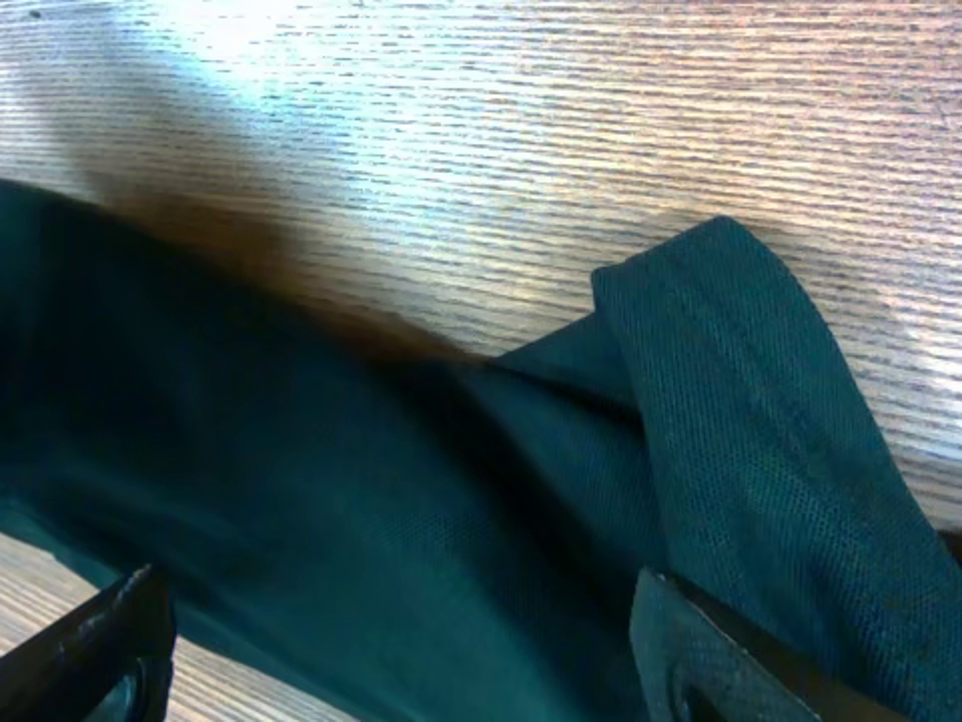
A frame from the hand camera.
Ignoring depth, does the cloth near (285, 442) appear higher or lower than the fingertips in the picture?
higher
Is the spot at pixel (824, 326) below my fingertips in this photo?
no
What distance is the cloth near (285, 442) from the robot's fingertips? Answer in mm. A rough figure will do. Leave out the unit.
85
